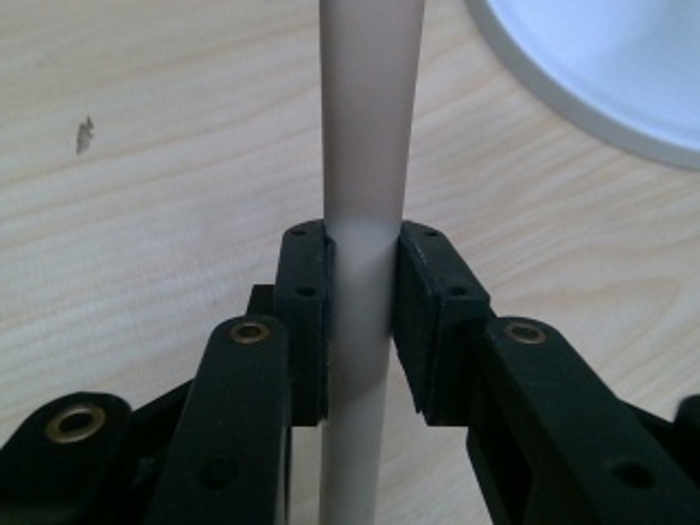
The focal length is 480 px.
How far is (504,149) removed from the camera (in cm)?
20.0

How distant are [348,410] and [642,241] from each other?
0.150m

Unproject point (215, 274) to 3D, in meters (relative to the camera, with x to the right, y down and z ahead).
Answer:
(-0.047, 0.004, 0.164)

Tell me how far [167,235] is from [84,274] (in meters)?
0.030

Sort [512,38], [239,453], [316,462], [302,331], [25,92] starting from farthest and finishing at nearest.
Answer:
1. [512,38]
2. [25,92]
3. [316,462]
4. [302,331]
5. [239,453]

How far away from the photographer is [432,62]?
0.210m

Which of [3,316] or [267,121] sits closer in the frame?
[3,316]

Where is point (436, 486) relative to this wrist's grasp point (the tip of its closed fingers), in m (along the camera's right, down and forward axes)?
(0.023, 0.069, 0.040)

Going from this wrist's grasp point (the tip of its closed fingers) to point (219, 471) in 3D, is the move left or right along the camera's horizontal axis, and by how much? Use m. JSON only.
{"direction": "left", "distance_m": 0.019}

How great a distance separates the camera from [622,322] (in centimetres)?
18.0

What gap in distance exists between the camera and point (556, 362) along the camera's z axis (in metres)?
0.070

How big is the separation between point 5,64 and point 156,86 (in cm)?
5.9

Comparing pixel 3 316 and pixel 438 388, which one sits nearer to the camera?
pixel 438 388

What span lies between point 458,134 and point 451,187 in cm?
2.5

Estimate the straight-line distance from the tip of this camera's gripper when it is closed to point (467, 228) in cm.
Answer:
8.4

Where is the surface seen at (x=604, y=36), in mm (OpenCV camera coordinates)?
(114, -101, 216)

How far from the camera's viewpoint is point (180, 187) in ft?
0.569

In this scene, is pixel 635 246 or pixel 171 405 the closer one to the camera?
pixel 171 405

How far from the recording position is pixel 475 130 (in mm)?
201

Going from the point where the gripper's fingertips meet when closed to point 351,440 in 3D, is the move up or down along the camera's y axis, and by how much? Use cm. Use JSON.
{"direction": "down", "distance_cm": 4.0}

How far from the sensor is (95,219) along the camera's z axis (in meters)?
0.165

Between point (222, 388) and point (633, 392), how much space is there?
0.163 metres

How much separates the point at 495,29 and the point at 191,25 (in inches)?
5.23

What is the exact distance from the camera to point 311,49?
0.667ft

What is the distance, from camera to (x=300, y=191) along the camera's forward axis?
0.589 feet

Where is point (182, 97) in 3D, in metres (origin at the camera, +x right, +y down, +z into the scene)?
(-0.067, -0.066, 0.186)

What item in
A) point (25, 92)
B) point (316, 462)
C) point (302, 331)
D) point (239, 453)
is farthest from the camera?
point (25, 92)
